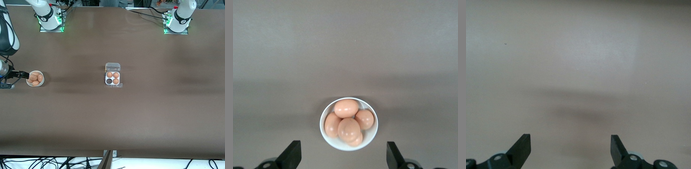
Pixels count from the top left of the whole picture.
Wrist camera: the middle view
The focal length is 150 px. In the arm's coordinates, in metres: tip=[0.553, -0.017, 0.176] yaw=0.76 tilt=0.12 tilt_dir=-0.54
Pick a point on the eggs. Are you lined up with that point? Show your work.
Eggs: at (348, 128)
Spot straight below the gripper: (346, 107)
Error right in the image ≈ 0.004 m
Error up in the image ≈ -0.029 m
Image right, in the arm's axes = (cos(yaw), sin(yaw)) = (cos(0.76), sin(0.76)) = (0.725, 0.689)
Image up, in the arm's axes = (-sin(yaw), cos(yaw)) = (-0.689, 0.725)
Move = error right × image right + error up × image up = 0.004 × (0.725, 0.689) + (-0.029) × (-0.689, 0.725) = (0.023, -0.018) m
New position = tip + move = (0.553, -0.017) + (0.023, -0.018) = (0.576, -0.035) m
Distance to move = √(0.023² + (-0.018)²) = 0.029 m
Lined up (within 0.02 m)? 0.029 ≥ 0.02, so no
